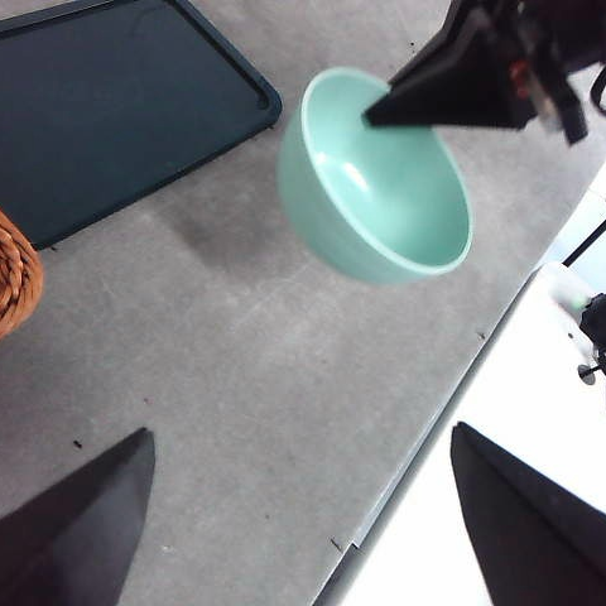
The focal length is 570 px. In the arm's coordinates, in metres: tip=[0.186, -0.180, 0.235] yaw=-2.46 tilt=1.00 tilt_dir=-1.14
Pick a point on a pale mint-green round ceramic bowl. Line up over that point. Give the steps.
Pale mint-green round ceramic bowl: at (376, 177)
Spot straight below the gripper: (155, 586)
Offset right in the picture ≈ 0.093 m
Offset up in the picture ≈ 0.227 m
Picture right, in the arm's axes = (cos(yaw), sin(yaw)) = (cos(-2.46), sin(-2.46)) = (-0.777, -0.630)
Picture up, in the arm's axes = (-sin(yaw), cos(yaw)) = (0.630, -0.777)
Move = offset right × picture right + offset up × picture up = 0.093 × (-0.777, -0.630) + 0.227 × (0.630, -0.777) = (0.071, -0.235) m
Target = tip + move = (0.186, -0.180) + (0.071, -0.235) = (0.257, -0.415) m
Length of the move = √(0.071² + (-0.235)²) = 0.245 m
Lined up already (within 0.02 m)? 0.245 ≥ 0.02, so no
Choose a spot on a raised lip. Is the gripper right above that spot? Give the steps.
Raised lip: at (269, 106)
Spot straight below the gripper: (155, 586)
Offset right in the picture ≈ 0.040 m
Offset up in the picture ≈ 0.365 m
Picture right, in the arm's axes = (cos(yaw), sin(yaw)) = (cos(-2.46), sin(-2.46)) = (-0.777, -0.630)
Picture up, in the arm's axes = (-sin(yaw), cos(yaw)) = (0.630, -0.777)
Move = offset right × picture right + offset up × picture up = 0.040 × (-0.777, -0.630) + 0.365 × (0.630, -0.777) = (0.199, -0.309) m
Target = tip + move = (0.186, -0.180) + (0.199, -0.309) = (0.385, -0.489) m
Length of the move = √(0.199² + (-0.309)²) = 0.368 m
Lined up (within 0.02 m)? 0.368 ≥ 0.02, so no
